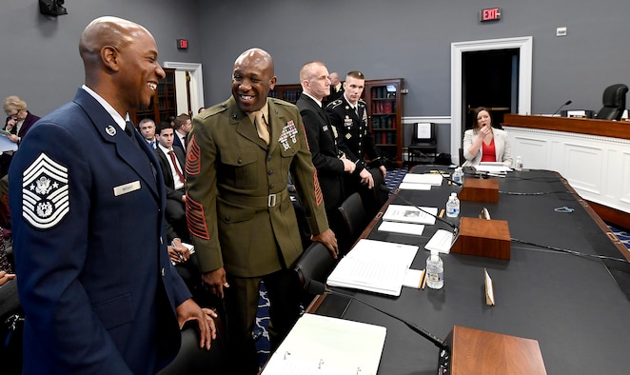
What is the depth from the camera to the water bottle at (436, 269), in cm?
153.3
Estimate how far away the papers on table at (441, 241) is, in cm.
196.4
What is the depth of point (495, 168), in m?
3.812
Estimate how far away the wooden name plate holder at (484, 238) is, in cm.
180.9
